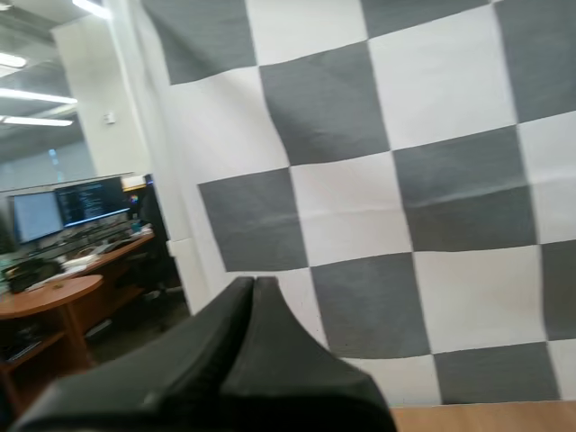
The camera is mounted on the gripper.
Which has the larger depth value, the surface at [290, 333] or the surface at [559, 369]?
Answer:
The surface at [559, 369].
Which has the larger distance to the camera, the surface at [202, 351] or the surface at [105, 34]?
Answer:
The surface at [105, 34].
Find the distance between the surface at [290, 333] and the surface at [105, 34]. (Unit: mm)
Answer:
4622mm.
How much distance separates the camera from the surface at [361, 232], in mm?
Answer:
504mm.
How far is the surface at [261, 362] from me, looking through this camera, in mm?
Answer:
65mm.
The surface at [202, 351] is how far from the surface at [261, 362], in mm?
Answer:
13mm.
